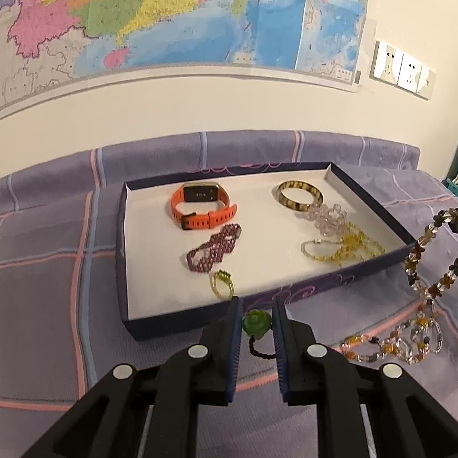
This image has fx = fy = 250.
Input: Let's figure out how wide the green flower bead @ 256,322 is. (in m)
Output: 0.014 meters
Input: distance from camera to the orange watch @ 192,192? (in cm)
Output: 27.7 centimeters
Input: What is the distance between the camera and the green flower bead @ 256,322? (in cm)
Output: 12.0 centimeters
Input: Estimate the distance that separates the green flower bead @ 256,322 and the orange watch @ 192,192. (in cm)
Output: 19.9 centimeters
